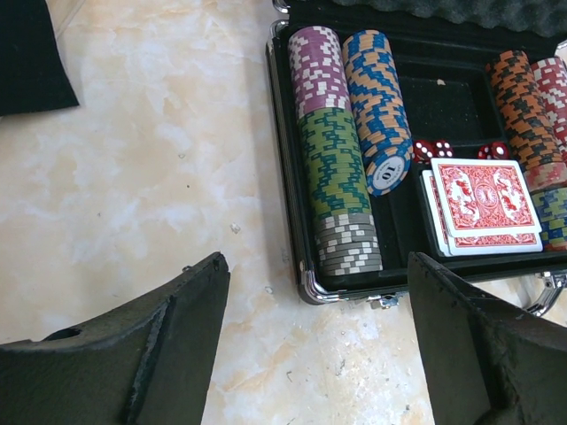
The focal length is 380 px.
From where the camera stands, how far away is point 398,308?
26.9 cm

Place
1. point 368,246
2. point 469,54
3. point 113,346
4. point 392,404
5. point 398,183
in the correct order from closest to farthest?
point 113,346, point 368,246, point 392,404, point 398,183, point 469,54

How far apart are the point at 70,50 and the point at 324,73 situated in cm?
17.6

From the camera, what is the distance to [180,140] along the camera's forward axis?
27.2 centimetres

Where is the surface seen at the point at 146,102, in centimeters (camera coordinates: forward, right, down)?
(27.5, -9.5, -7.7)

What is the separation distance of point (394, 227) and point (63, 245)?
0.708 feet

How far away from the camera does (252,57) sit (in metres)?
0.308

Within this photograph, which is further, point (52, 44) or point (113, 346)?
point (52, 44)

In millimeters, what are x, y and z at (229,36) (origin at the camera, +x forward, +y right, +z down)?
(310, -42, -141)

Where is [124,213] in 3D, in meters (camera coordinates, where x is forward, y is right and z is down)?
(0.248, -0.099, 0.001)

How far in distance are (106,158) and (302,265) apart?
0.473 feet

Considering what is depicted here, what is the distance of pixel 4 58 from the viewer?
0.220m

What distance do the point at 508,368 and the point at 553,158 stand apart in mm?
291

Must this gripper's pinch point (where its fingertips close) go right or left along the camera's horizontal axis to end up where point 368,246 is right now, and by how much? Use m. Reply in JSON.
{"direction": "right", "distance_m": 0.038}

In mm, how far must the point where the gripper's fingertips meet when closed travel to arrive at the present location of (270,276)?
112

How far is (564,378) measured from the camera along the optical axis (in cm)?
5.2

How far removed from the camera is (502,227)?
0.902ft

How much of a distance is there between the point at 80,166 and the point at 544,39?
0.410 meters

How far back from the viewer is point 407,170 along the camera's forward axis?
0.279 meters

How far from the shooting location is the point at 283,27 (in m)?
0.280

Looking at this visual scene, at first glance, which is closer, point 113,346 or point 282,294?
point 113,346

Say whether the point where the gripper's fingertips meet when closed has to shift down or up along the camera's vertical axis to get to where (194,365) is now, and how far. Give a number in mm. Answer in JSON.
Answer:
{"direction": "down", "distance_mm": 24}

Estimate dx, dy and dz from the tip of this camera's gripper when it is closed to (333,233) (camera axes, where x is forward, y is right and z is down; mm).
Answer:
(81, 17, -7)

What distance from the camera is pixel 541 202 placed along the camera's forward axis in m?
0.286

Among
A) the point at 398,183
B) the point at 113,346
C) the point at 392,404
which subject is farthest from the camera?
the point at 398,183

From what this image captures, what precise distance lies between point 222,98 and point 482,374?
0.258 metres
